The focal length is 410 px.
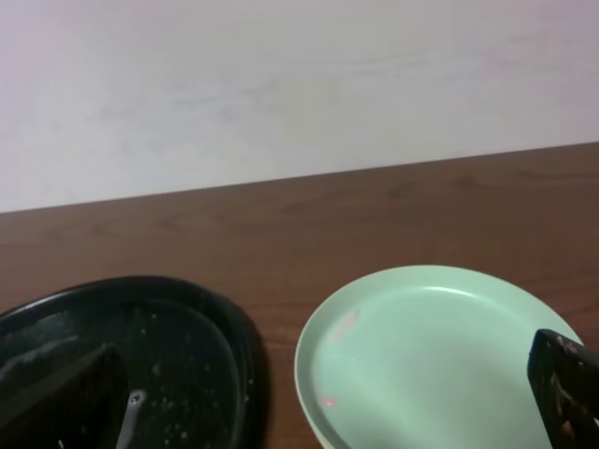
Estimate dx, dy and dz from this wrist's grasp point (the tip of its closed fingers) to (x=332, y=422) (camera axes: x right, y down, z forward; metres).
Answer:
(0.017, 0.089, 0.157)

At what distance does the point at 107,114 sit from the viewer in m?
0.633

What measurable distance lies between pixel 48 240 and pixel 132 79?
273 millimetres

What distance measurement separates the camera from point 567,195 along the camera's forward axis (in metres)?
0.444

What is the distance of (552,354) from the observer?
0.084 meters

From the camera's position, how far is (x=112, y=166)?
2.226ft

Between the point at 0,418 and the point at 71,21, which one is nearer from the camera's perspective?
the point at 0,418

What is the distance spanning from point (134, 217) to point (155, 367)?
13.44 inches

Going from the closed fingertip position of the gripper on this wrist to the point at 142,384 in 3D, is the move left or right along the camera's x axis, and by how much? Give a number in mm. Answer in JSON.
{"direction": "left", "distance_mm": 128}

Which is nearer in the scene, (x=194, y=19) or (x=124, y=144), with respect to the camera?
(x=194, y=19)

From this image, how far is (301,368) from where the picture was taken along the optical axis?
0.278 metres

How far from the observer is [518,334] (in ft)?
0.928

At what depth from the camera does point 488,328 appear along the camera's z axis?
0.964ft

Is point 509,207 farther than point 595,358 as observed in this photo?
Yes

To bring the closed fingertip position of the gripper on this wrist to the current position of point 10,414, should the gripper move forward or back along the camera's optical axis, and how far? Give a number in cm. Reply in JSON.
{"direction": "back", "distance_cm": 2.9}

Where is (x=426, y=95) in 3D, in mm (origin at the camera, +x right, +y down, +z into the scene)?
(175, -178, 549)

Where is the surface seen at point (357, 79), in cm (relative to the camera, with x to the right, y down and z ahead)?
(8.0, -20.0, 55.2)

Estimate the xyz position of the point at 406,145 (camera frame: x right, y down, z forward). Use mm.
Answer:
(157, -116, 588)

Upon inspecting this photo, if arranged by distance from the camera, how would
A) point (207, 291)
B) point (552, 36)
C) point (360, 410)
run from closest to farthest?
1. point (360, 410)
2. point (207, 291)
3. point (552, 36)

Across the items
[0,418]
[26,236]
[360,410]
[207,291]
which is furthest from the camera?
[26,236]

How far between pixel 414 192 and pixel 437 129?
0.118 meters

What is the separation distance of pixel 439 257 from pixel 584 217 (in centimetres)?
15.9

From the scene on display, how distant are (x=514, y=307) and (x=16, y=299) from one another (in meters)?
0.532

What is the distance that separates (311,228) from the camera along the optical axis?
0.492m

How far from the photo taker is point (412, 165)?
1.943ft

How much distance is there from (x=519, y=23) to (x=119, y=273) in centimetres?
58.1

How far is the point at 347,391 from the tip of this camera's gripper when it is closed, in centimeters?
19.6
